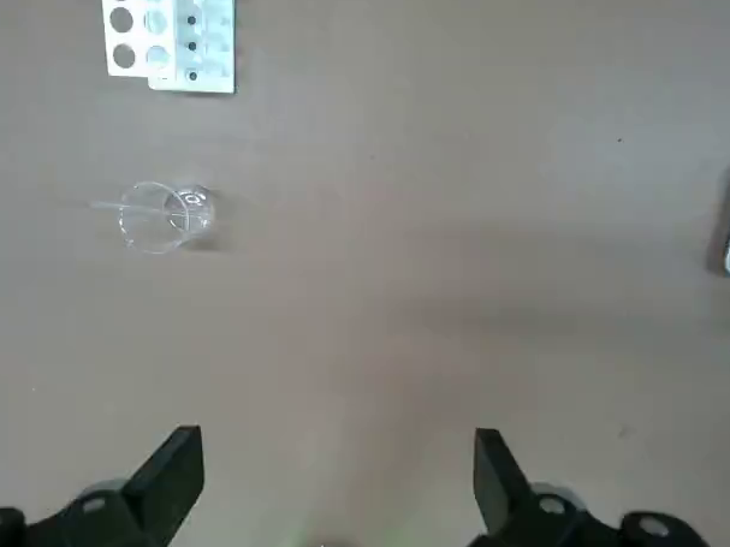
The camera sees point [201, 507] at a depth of 69 cm.
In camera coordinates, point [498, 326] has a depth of 62 cm.
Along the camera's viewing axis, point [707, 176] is 57 cm out.
